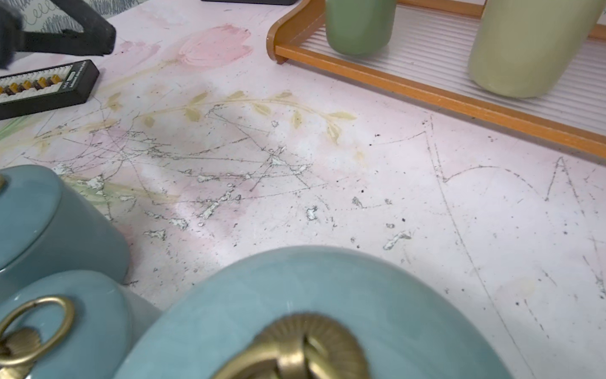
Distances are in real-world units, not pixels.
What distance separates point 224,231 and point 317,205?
77 mm

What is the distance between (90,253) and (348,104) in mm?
249

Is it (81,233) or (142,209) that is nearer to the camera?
(81,233)

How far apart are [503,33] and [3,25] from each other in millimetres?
302

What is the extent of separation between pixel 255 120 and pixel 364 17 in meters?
0.14

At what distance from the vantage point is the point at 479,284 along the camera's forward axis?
185 mm

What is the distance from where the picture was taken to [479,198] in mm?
221

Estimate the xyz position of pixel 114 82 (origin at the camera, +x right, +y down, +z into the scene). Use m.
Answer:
(-0.247, -0.130, 0.377)

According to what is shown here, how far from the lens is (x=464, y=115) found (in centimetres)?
27.4

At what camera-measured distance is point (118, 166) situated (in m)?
0.28

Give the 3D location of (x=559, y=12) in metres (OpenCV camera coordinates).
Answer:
(0.184, -0.118, 0.202)

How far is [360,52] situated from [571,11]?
0.17 m

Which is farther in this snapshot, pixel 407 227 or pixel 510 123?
pixel 510 123

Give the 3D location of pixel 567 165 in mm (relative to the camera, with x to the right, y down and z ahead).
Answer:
(215, -18, 229)

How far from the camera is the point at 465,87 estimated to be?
0.28 m

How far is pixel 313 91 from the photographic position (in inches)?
12.61

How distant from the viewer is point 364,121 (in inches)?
11.20

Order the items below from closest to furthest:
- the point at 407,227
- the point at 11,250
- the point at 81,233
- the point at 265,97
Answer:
the point at 11,250 < the point at 81,233 < the point at 407,227 < the point at 265,97

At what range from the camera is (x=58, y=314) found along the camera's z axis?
112mm

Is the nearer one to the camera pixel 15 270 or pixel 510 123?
pixel 15 270

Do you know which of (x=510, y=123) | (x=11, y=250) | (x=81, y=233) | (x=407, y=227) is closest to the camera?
(x=11, y=250)

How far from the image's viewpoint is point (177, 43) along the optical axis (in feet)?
1.38

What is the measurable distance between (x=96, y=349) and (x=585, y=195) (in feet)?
1.03
